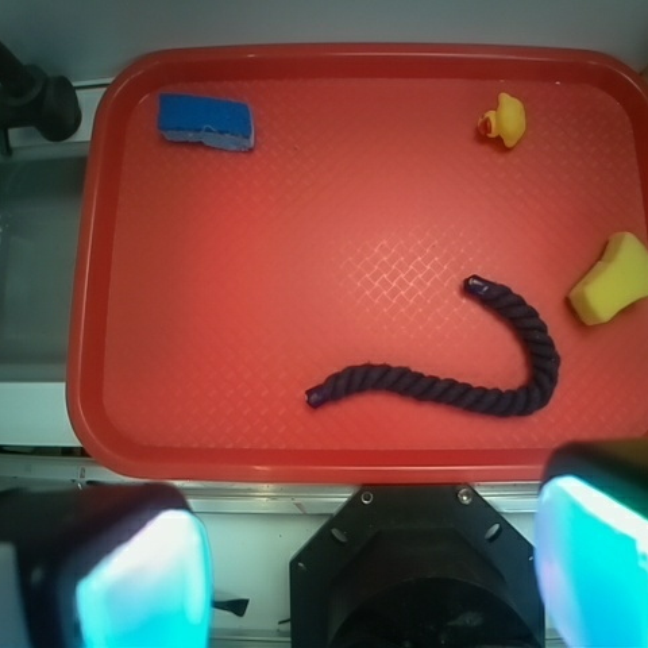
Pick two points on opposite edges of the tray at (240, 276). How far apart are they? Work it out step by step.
Physical size ~ 29.8 cm
Edges: (382, 46), (382, 481)
Size in the image = 481 - 46 = 435 px
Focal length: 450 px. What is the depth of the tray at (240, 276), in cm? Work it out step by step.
Distance from the camera = focal length * physical size / size in the image = 450 * 29.8 / 435 = 30.8 cm
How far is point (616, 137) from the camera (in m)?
0.323
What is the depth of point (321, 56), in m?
0.310
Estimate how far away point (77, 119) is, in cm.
31.3
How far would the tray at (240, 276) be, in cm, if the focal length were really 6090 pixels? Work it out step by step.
Distance from the camera = focal length * physical size / size in the image = 6090 * 29.8 / 435 = 417.2 cm
